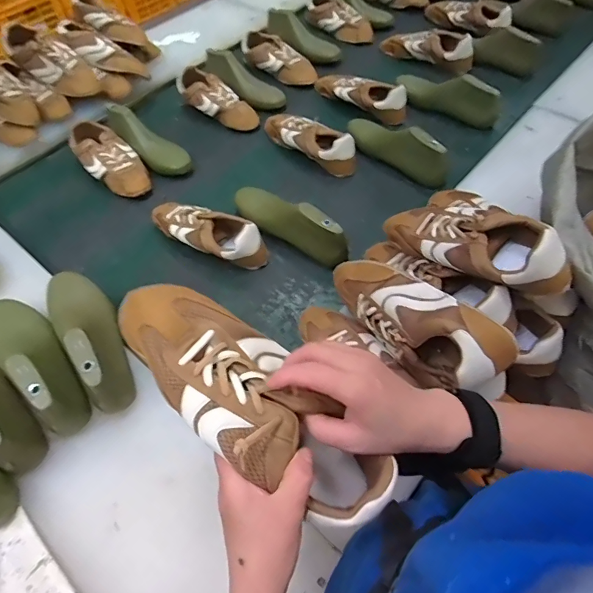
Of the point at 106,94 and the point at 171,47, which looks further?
the point at 171,47

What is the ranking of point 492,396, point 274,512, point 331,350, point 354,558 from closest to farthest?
point 274,512
point 331,350
point 354,558
point 492,396

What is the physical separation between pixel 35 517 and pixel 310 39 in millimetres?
1300

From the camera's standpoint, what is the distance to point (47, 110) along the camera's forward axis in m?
1.035

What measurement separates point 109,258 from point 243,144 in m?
0.433

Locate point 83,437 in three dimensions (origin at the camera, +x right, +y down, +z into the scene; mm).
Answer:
(-304, 202, 612)

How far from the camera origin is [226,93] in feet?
3.517

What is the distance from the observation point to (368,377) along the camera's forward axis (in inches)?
12.31

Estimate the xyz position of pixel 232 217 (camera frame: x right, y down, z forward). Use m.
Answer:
(-0.122, -0.149, 0.810)

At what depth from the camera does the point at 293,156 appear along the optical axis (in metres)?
1.002

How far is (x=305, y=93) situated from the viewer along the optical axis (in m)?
1.171

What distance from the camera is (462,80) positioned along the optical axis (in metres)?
1.017

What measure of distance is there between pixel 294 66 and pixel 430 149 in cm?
52.8

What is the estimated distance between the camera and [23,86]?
1.037 metres

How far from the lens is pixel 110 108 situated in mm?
1015

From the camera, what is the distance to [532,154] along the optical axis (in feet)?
3.269

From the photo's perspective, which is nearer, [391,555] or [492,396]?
[391,555]

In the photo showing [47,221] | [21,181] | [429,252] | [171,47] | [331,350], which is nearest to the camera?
[331,350]

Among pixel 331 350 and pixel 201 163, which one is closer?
pixel 331 350

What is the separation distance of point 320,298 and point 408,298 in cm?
25.0

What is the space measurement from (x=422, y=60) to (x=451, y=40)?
85 millimetres

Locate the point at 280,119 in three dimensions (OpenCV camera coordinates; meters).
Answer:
(-0.038, -0.415, 1.007)

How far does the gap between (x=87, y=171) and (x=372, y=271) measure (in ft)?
2.407
